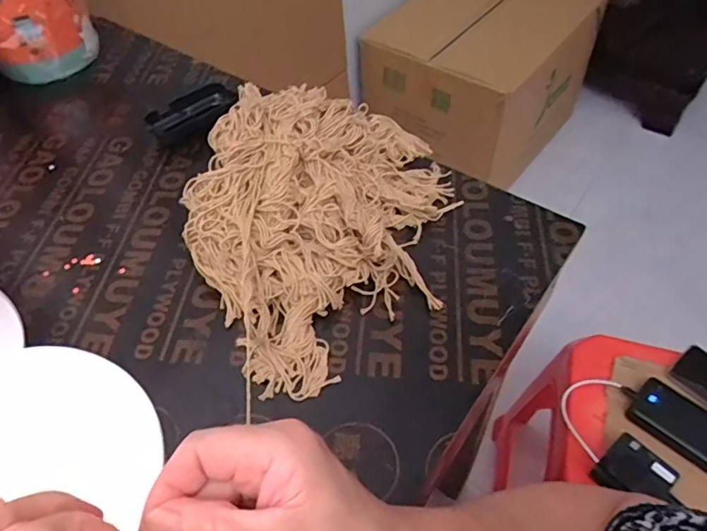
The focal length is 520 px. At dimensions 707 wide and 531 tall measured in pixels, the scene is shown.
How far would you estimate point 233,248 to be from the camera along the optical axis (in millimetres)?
465

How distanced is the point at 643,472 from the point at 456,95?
3.363ft

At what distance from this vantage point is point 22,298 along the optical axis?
0.485 m

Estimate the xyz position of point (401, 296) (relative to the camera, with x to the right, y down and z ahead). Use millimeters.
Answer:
(43, 28, 471)

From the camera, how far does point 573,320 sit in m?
1.576

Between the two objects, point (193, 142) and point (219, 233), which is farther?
point (193, 142)

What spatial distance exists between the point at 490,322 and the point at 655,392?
43.6 centimetres

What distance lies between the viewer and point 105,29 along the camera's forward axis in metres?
0.822

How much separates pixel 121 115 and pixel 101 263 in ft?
0.824

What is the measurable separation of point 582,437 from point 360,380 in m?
0.462

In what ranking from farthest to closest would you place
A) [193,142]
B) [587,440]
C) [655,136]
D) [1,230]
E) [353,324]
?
[655,136] → [587,440] → [193,142] → [1,230] → [353,324]

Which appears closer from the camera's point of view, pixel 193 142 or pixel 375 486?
pixel 375 486

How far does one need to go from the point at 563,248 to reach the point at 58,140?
0.589 meters

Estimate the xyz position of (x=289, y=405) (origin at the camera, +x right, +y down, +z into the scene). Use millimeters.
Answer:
(-50, 110, 410)

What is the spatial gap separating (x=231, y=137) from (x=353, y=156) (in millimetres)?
130

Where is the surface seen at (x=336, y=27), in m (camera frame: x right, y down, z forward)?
(-0.047, -0.680, 1.503)

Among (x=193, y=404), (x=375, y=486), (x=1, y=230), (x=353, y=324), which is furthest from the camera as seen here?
(x=1, y=230)

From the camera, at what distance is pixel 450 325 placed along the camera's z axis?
0.449m

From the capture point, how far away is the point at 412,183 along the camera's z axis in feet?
1.787

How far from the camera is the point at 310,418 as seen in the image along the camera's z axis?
0.407 m

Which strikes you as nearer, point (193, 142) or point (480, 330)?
point (480, 330)

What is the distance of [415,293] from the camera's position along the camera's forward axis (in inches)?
18.34

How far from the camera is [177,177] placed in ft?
1.918
